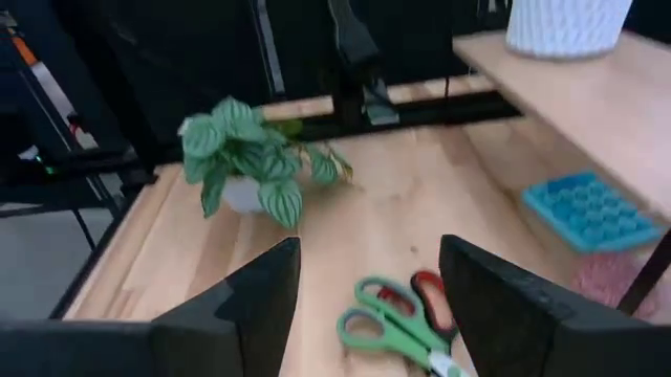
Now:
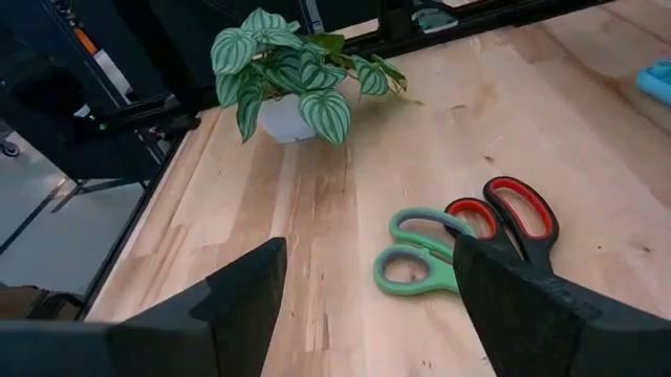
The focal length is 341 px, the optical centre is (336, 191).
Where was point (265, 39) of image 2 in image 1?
[234, 132]
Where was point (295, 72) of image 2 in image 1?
[257, 160]
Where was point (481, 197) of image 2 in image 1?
[408, 285]
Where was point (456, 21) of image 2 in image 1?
[397, 117]
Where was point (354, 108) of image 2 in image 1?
[305, 189]
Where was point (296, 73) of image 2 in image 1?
[258, 161]
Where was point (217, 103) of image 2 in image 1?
[176, 160]
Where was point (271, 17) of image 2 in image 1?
[240, 108]
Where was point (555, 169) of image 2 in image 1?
hidden
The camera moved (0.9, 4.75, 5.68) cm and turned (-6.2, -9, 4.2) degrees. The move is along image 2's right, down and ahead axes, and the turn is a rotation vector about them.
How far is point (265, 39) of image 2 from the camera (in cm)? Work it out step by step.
Match in image 1: (234, 132)
Lens distortion: small
Without the rotation = (234, 132) rotated by (6.2, 9, -4.2) degrees = (283, 102)
Parallax in y = 102 − 39 = 63 px
Pixels from centre = 102 − 191 = -89 px
Depth = (focal length × move down − pixels from centre × move ahead) ÷ parallax = (341 × 4.75 − (-89) × 5.68) ÷ 63 = (1619.75 − (-505.52)) ÷ 63 = 2125.27 ÷ 63 = 33.7 cm
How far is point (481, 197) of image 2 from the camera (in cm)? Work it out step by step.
Match in image 1: (408, 285)
Lens distortion: small
Without the rotation = (408, 285) rotated by (6.2, 9, -4.2) degrees = (470, 242)
Parallax in y = 242 − 197 = 45 px
Pixels from centre = 242 − 191 = 51 px
Depth = (focal length × move down − pixels from centre × move ahead) ÷ parallax = (341 × 4.75 − 51 × 5.68) ÷ 45 = (1619.75 − 289.68) ÷ 45 = 1330.07 ÷ 45 = 29.6 cm
